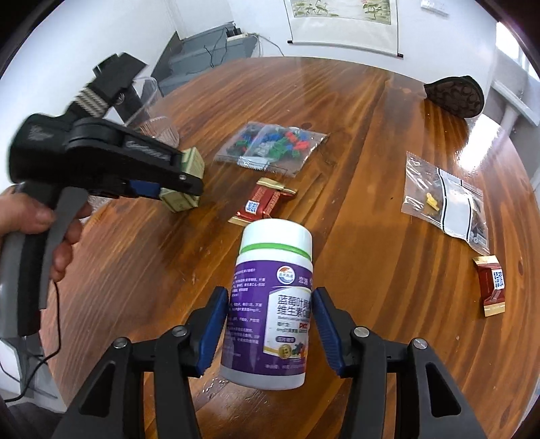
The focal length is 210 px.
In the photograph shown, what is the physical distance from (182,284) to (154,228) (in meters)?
0.083

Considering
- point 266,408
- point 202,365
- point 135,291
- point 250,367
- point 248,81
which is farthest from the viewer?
point 248,81

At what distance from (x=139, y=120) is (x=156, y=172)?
15.3cm

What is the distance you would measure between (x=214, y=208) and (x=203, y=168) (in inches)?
2.59

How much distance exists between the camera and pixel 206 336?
0.242 ft

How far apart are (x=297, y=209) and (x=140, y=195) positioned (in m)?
0.157

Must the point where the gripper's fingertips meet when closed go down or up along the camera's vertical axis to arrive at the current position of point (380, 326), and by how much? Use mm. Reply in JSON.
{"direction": "down", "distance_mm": 27}

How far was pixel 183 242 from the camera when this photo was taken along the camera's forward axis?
188 millimetres

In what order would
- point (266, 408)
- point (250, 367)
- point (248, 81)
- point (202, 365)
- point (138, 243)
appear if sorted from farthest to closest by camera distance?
point (248, 81)
point (138, 243)
point (266, 408)
point (250, 367)
point (202, 365)

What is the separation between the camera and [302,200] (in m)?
0.185

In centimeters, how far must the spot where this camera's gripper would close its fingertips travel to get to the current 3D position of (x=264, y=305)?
3.3

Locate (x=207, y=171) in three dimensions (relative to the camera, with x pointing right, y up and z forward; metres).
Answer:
(-0.074, 0.078, 0.232)

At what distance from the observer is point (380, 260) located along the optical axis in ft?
0.478

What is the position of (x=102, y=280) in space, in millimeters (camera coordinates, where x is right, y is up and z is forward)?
(-202, -52, 187)

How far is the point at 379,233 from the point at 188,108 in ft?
1.409

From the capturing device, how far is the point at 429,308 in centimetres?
11.8

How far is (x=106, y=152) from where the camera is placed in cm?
8.4

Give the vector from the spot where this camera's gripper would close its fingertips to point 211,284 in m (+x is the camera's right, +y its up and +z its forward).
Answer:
(-0.049, -0.002, 0.033)

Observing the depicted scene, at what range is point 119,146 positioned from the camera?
9.2 cm

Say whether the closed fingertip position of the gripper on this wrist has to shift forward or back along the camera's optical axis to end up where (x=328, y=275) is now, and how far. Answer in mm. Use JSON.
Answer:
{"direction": "forward", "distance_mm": 20}

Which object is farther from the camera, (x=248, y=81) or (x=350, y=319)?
(x=248, y=81)

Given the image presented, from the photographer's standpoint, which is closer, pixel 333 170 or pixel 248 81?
pixel 333 170

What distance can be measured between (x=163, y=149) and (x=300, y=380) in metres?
0.164

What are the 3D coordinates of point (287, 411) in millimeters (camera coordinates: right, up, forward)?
(13, -120, 105)

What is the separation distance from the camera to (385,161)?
0.633ft

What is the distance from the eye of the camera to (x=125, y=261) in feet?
0.628
